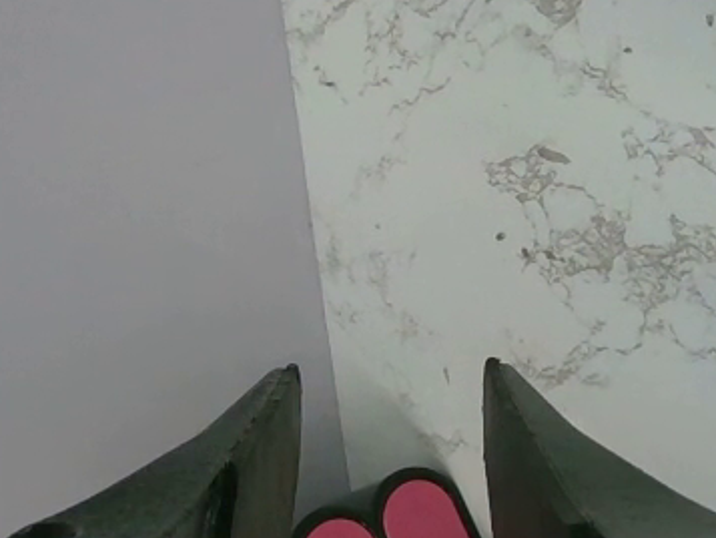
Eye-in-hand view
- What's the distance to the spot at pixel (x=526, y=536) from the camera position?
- Looks like 3.7 inches.
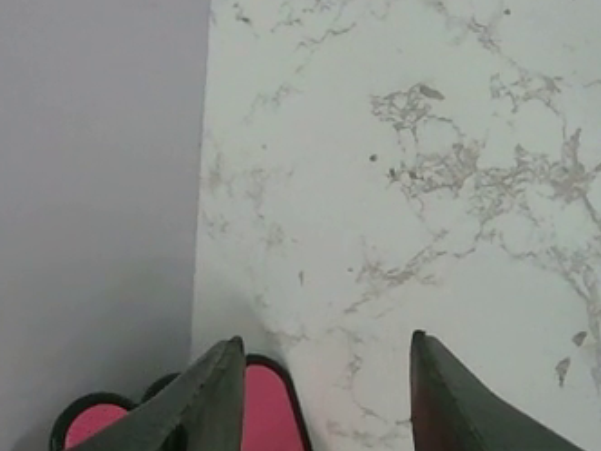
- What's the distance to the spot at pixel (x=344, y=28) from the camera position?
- Looks like 17.6 inches.
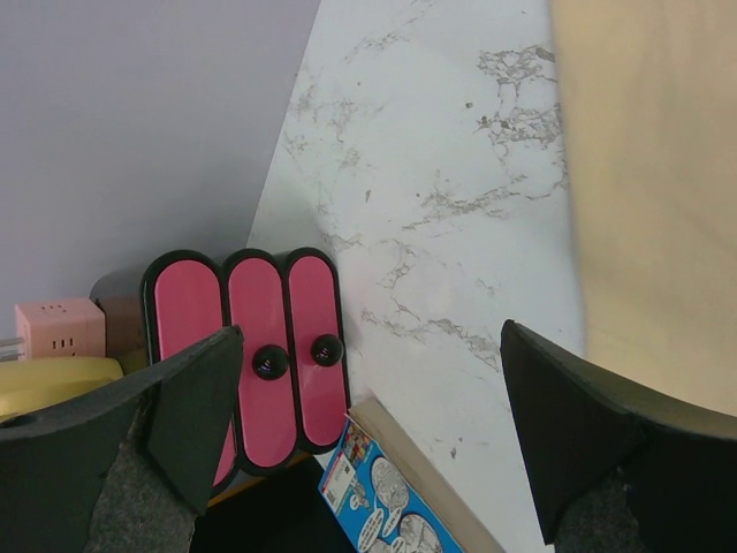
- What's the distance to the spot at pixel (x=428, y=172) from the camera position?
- Looks like 14.3 inches.
